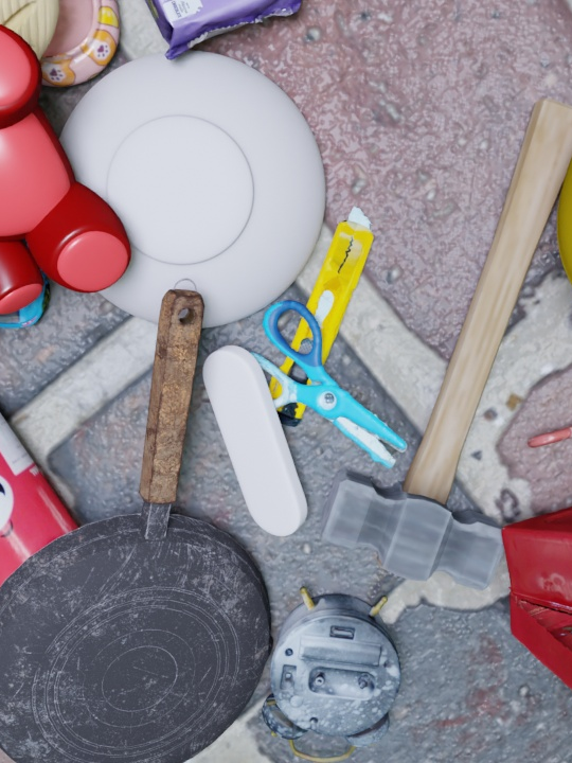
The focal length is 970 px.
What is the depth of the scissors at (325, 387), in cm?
62.9
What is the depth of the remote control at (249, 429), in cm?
64.9
